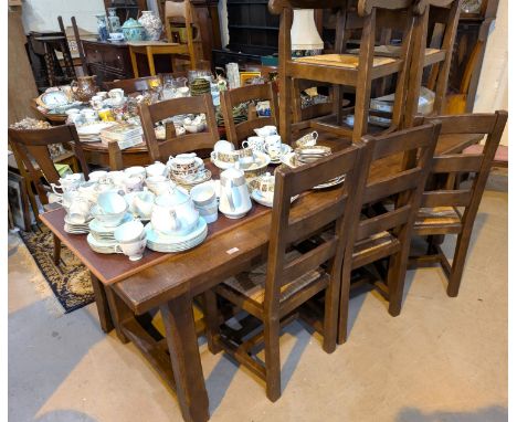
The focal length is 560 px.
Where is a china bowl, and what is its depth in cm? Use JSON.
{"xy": [107, 217], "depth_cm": 195.1}
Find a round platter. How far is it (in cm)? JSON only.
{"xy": [176, 241], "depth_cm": 192.9}
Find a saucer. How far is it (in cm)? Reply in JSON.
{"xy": [263, 200], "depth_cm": 219.7}
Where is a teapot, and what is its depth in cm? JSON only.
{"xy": [234, 193], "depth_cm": 210.4}
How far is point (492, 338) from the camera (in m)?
2.62
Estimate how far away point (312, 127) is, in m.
2.96
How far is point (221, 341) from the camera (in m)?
2.50
